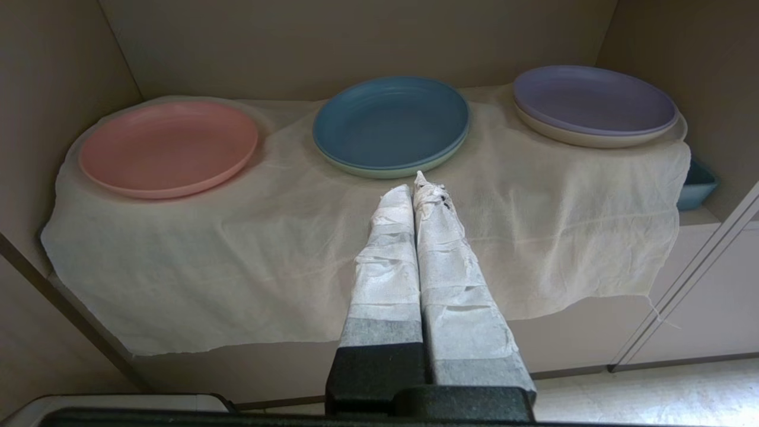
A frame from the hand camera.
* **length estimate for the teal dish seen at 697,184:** 6 centimeters
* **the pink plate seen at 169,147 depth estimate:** 49 centimeters
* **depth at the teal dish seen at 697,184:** 46 centimeters
